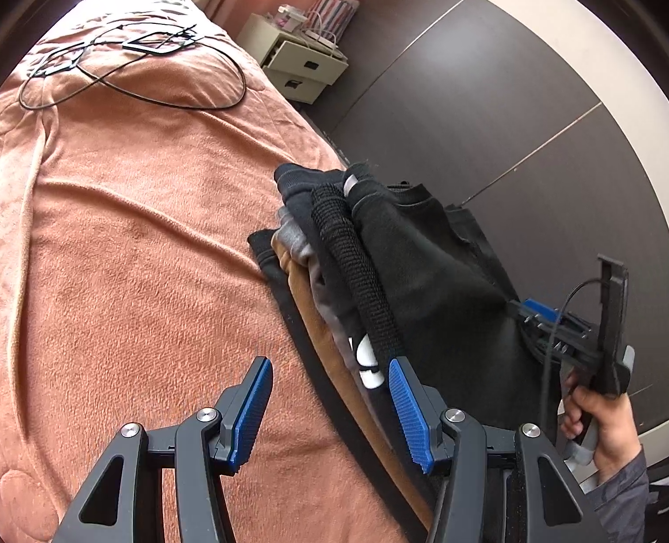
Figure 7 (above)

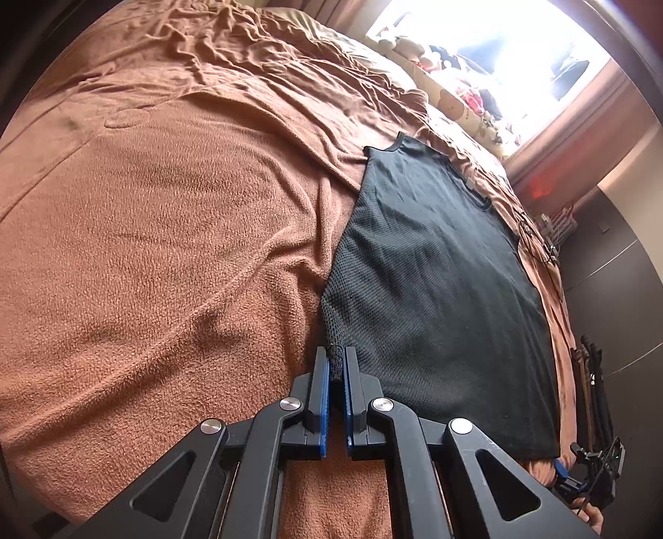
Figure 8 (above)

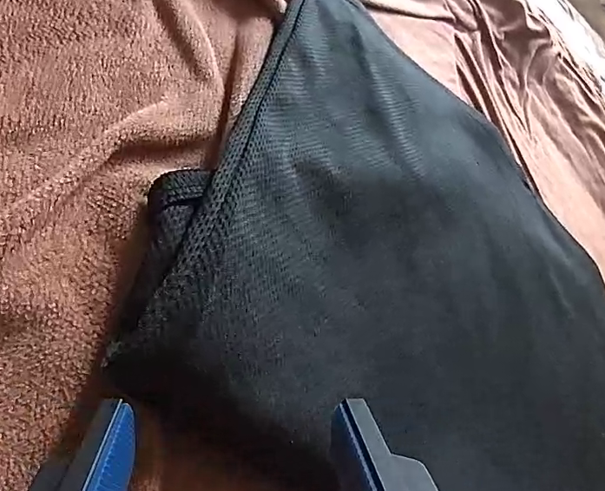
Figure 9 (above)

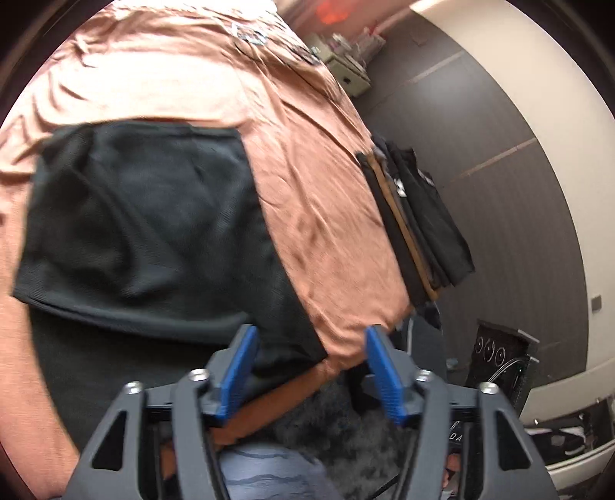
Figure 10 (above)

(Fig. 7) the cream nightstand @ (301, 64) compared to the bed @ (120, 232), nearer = bed
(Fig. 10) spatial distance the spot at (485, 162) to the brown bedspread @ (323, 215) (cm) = 128
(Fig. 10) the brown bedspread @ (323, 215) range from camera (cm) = 33
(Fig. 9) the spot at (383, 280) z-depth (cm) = 21
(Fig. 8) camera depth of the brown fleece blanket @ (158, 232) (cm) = 13
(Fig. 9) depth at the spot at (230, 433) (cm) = 13
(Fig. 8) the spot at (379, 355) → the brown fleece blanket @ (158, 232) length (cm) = 16
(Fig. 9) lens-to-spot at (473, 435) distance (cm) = 22
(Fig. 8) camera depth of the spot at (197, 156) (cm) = 17
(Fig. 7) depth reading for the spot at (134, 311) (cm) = 15
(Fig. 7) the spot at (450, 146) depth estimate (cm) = 96
